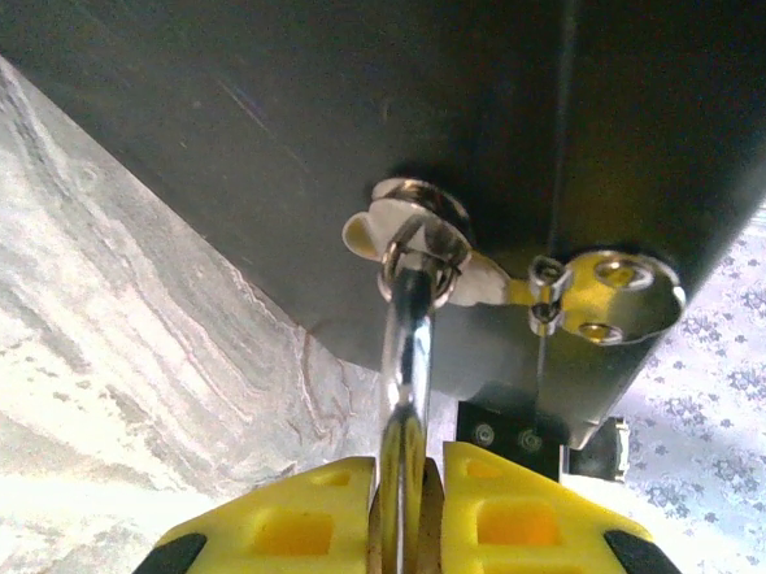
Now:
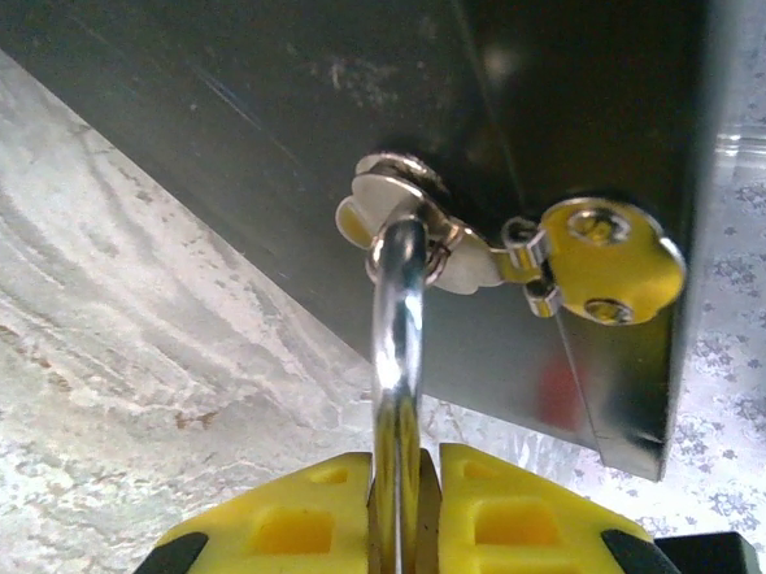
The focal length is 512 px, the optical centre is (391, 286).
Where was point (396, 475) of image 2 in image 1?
moved
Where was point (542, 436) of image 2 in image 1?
hidden
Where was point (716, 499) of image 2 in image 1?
hidden
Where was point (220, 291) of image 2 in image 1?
[60, 407]
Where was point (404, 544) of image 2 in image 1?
moved
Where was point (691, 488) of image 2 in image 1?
hidden
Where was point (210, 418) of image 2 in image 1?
out of view
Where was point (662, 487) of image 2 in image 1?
hidden
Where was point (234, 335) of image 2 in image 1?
[81, 460]
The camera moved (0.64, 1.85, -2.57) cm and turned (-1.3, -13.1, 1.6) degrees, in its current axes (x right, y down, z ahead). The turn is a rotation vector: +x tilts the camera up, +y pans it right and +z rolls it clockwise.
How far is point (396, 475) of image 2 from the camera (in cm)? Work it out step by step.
Match in image 1: it moved, so can't triangulate
Depth ≈ 6.0 cm
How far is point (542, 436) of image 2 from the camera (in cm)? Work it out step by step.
Match in image 1: hidden, so can't triangulate
Depth ≈ 41.7 cm
